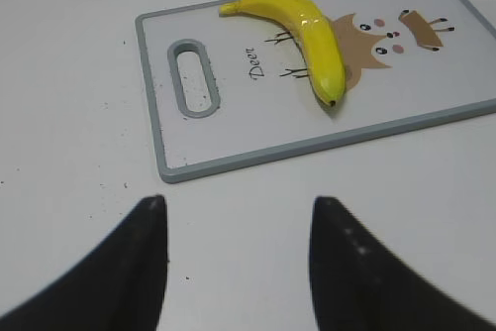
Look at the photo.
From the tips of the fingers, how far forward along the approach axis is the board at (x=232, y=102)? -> About 12.6 inches.
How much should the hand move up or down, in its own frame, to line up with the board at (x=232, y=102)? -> 3.4 inches down.
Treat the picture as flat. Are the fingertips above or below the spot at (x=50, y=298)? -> Above.
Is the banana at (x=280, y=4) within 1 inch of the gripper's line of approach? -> No
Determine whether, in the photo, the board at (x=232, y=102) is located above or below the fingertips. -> Above.
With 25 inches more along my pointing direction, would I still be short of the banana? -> No
